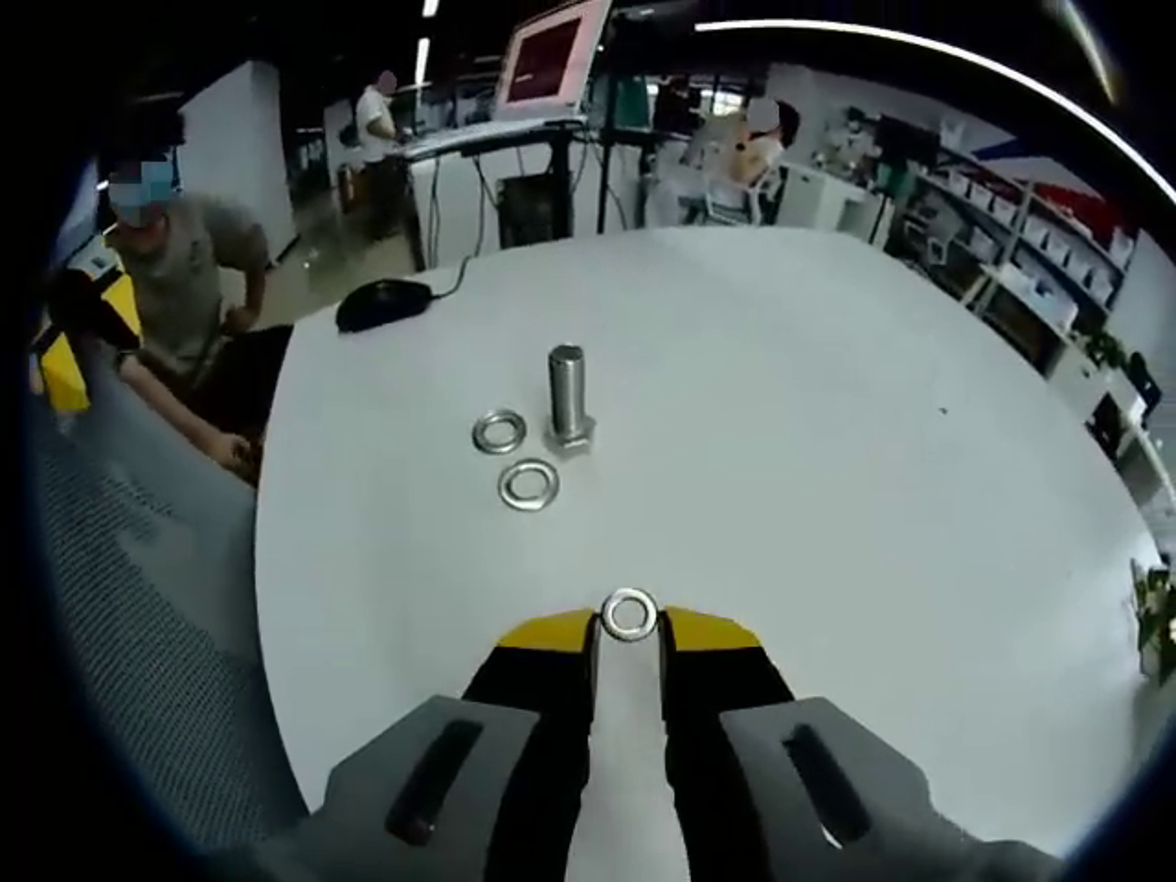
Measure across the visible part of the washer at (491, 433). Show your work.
Actual span ≈ 3.6 cm
Edge pixels: (472, 438), (524, 425)
Span in the image = √((524 − 472)² + (438 − 425)²) = 54 px
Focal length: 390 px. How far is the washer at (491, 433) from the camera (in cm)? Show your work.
Distance = focal length × actual span ÷ span in the image = 390 × 3.6 ÷ 54 = 26.0 cm
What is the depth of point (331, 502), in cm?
20.1
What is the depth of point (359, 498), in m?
0.206
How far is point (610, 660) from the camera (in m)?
0.160
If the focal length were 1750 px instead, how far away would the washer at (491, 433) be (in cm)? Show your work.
Distance = focal length × actual span ÷ span in the image = 1750 × 3.6 ÷ 54 = 116.7 cm
